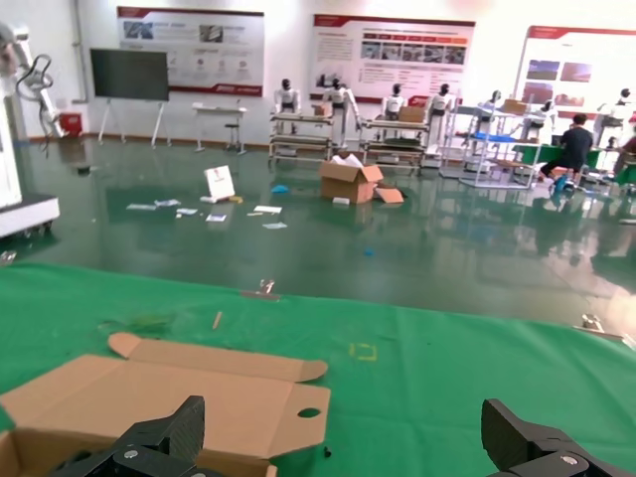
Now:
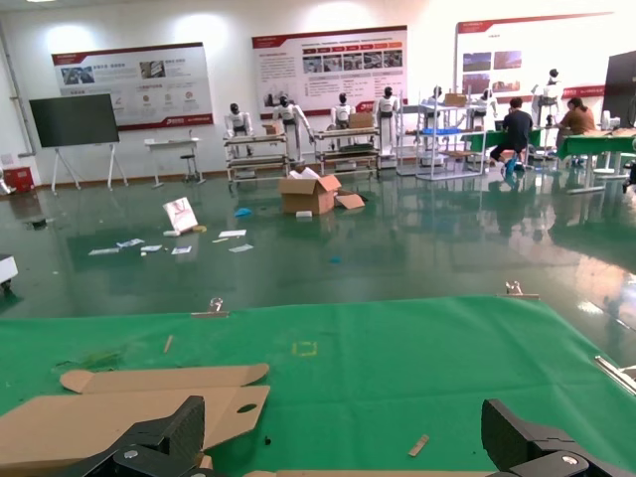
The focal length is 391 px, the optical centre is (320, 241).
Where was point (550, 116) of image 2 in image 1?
[612, 138]
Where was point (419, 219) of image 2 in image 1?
[455, 224]
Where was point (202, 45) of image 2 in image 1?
[263, 15]
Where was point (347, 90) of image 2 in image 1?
[402, 82]
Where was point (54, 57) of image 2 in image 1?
[119, 9]
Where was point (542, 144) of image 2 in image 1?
[598, 167]
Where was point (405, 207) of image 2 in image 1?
[442, 209]
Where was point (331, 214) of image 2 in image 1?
[368, 205]
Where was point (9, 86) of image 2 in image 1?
[73, 32]
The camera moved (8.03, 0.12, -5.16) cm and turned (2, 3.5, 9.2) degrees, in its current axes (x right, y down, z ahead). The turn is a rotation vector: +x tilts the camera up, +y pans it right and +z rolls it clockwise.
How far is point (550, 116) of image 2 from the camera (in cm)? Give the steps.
Match in image 1: (612, 138)
Lens distortion: small
Corrected for the turn = (612, 138) rotated by (-2, -3.5, -9.2) degrees = (556, 115)
Parallax in x = 556 − 550 = 6 px, too small to triangulate
Depth by eye ≈ 654.7 cm
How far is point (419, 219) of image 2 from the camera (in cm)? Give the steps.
Match in image 1: (455, 224)
Lens distortion: small
Corrected for the turn = (455, 224) rotated by (-2, -3.5, -9.2) degrees = (425, 219)
Parallax in x = 425 − 419 = 6 px, too small to triangulate
Depth by eye ≈ 436.9 cm
